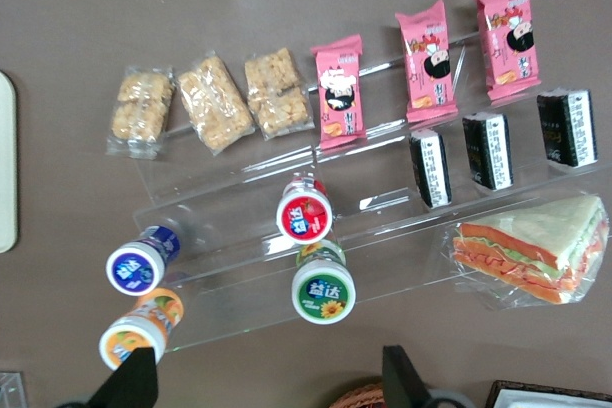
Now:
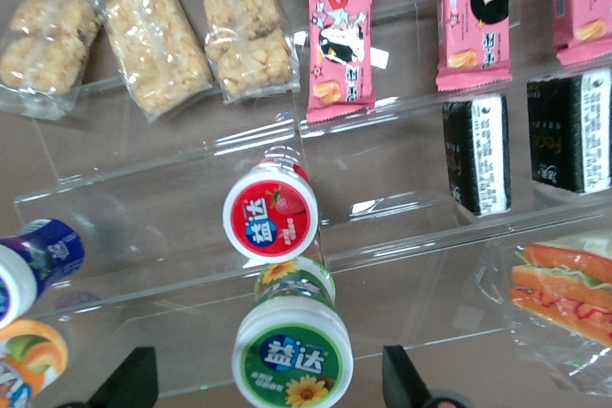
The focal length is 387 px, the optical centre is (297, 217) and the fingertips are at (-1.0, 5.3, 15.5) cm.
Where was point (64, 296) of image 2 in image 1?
[169, 275]
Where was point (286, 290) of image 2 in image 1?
[317, 257]
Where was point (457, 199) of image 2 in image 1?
[421, 197]
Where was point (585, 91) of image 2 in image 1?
[489, 129]
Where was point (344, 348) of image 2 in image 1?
[350, 285]
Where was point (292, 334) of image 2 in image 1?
[322, 278]
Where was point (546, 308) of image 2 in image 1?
[472, 261]
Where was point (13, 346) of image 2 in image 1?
[158, 301]
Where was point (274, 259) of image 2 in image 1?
[308, 241]
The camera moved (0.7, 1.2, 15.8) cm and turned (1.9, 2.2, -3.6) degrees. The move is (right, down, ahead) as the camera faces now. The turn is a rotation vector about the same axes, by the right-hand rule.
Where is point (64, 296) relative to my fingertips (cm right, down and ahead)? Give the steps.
Same point in image 1: (169, 275)
Lens distortion: small
With the camera's turn undone = (169, 275) rotated by (-1.9, -2.2, 3.6) degrees = (148, 280)
Parallax in x = 148 − 64 = 84 px
Pixels from centre = 148 − 297 = -149 px
Depth = (focal length × move right − pixels from centre × move ahead) / parallax = (387 × 0.7 − (-149) × 15.8) / 84 = (270.9 − (-2354.2)) / 84 = 2625.1 / 84 = 31.3 cm
Right of the camera ≈ -19.1 cm
Down from the camera ≈ 6.4 cm
From the fingertips = (right, down, depth) − fingertips = (-19.1, 6.4, 31.3) − (-1.0, 5.3, 15.5) = (-18.1, 1.1, 15.8) cm
Between the fingers? no
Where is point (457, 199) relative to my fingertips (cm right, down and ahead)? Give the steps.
Same point in image 1: (421, 197)
Lens distortion: small
With the camera's turn undone = (421, 197) rotated by (-1.9, -2.2, 3.6) degrees = (405, 217)
Parallax in x = 405 − 457 = -52 px
Pixels from centre = 405 − 297 = 108 px
Depth = (focal length × move right − pixels from centre × move ahead) / parallax = (387 × 0.7 − 108 × 15.8) / (-52) = (270.9 − 1706.4) / (-52) = -1435.5 / (-52) = 27.6 cm
Right of the camera = (x − centre x) × depth / focal length = (457 − 297) × 27.6 / 387 = 11.4 cm
Down from the camera = (y − centre y) × depth / focal length = (199 − 217) × 27.6 / 387 = -1.3 cm
From the fingertips = (right, down, depth) − fingertips = (11.4, -1.3, 27.6) − (-1.0, 5.3, 15.5) = (12.4, -6.6, 12.1) cm
Between the fingers? no
